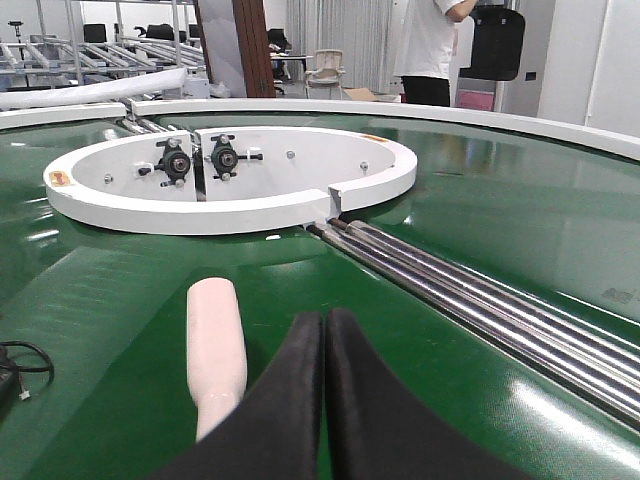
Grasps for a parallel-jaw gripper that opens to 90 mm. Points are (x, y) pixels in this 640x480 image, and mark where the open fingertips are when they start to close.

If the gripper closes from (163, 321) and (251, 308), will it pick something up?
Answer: No

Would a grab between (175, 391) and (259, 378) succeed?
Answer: Yes

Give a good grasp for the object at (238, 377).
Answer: [[172, 376], [260, 364]]

